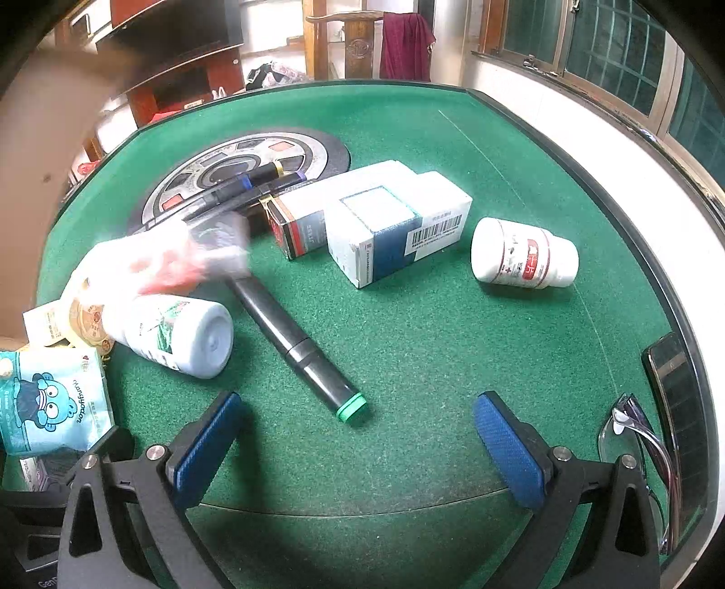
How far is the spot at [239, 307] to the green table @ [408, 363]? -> about 0.090m
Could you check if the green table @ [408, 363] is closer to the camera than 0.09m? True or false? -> false
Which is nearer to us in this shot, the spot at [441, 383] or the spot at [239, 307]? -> the spot at [441, 383]
